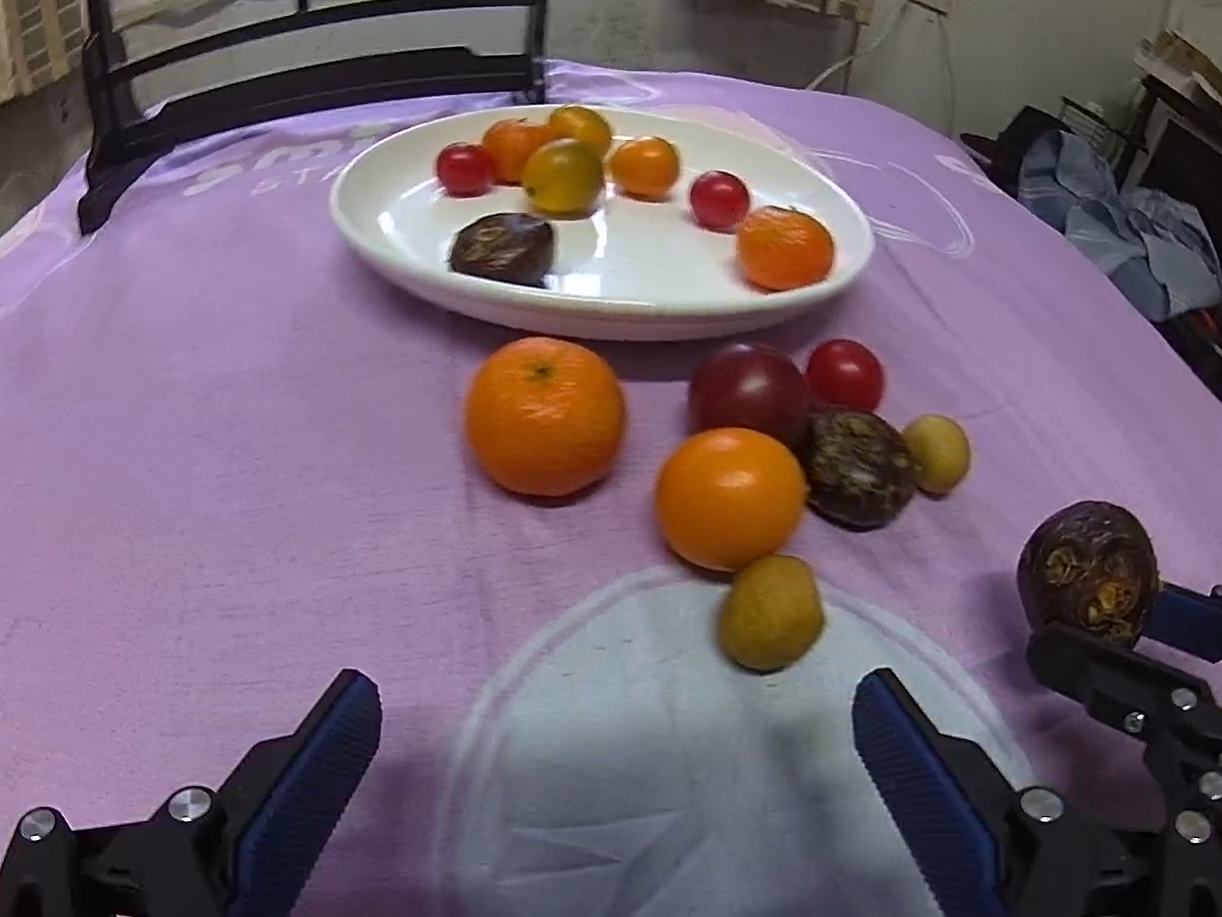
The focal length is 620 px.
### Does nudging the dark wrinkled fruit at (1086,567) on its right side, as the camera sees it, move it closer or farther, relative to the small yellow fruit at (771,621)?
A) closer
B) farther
A) closer

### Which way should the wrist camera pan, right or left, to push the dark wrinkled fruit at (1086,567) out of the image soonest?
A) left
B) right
A) left

